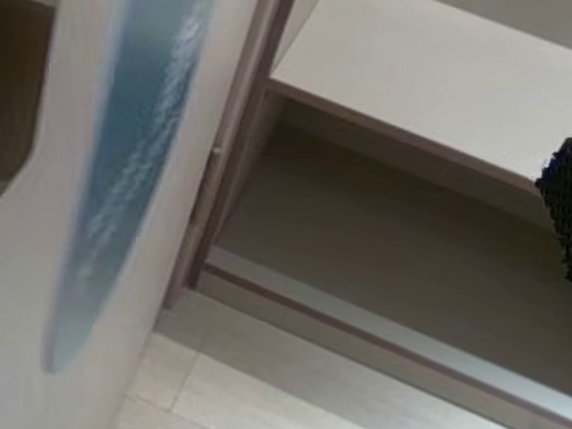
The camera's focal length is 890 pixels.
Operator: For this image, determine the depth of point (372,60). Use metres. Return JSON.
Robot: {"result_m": 1.29}
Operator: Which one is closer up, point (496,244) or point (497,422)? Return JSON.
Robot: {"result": "point (497,422)"}
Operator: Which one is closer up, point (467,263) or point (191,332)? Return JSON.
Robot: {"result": "point (191,332)"}
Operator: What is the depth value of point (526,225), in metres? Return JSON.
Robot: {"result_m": 1.62}
